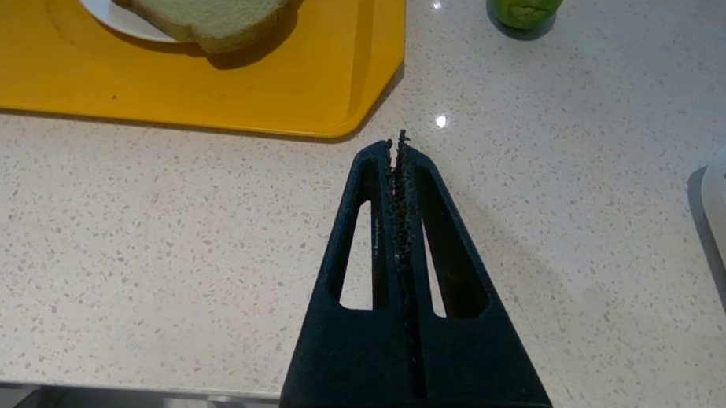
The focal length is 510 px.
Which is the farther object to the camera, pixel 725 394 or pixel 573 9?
pixel 573 9

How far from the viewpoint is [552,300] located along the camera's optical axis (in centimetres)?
32.7

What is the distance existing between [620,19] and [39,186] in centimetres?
47.5

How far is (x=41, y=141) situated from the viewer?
351mm

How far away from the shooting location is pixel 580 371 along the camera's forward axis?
306 mm

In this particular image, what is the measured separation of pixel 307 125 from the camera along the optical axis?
1.180 ft

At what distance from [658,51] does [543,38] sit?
9.6cm

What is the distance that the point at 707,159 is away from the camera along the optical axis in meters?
0.381

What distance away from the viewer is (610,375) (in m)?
0.305

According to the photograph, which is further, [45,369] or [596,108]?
[596,108]

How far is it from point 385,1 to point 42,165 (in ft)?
0.911

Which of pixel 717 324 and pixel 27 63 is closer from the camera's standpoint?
pixel 717 324

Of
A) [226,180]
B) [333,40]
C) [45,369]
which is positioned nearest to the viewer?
[45,369]

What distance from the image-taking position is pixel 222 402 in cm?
28.0

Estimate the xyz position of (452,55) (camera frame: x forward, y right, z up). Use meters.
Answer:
(0.413, 0.072, 0.120)

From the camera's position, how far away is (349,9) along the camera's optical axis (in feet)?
1.395

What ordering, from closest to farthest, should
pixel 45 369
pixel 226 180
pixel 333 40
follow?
1. pixel 45 369
2. pixel 226 180
3. pixel 333 40

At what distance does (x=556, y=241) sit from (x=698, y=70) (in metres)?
0.212

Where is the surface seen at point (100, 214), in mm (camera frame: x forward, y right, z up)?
(328, -172, -7)

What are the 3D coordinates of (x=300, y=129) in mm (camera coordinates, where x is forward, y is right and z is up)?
(359, -44, 52)

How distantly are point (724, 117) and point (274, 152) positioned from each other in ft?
1.131

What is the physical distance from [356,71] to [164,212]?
0.570 ft

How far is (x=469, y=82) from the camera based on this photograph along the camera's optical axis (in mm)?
403
